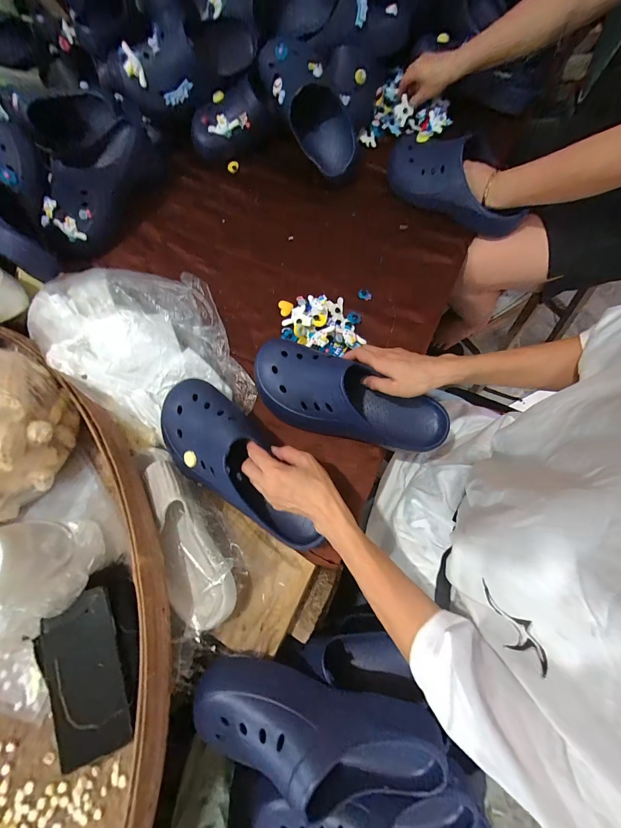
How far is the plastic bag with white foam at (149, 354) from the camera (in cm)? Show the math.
Edge pixels: (30, 338), (228, 338)
Real size across the line of sight: about 31.9 cm
Size in the image = 228 - 30 = 198 px
Focal length: about 320 px
Distance from the camera = focal length * real size / size in the image = 320 * 31.9 / 198 = 51.6 cm
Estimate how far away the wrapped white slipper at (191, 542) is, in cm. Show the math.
Edge pixels: (162, 450), (198, 633)
Real size across the line of sight: about 25.1 cm
Size in the image = sqrt((198 - 162)^2 + (633 - 450)^2) = 187 px
Distance from the camera = focal length * real size / size in the image = 320 * 25.1 / 187 = 43.0 cm
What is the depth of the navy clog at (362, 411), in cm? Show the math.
Edge pixels: (254, 371), (449, 432)
Real size across the line of sight: about 30.4 cm
Size in the image = sqrt((449 - 254)^2 + (432 - 371)^2) = 204 px
Distance from the camera = focal length * real size / size in the image = 320 * 30.4 / 204 = 47.7 cm
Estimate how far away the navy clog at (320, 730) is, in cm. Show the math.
Edge pixels: (193, 704), (445, 782)
Real size across the line of sight: about 29.7 cm
Size in the image = sqrt((445 - 193)^2 + (782 - 704)^2) = 264 px
Distance from the camera = focal length * real size / size in the image = 320 * 29.7 / 264 = 36.0 cm
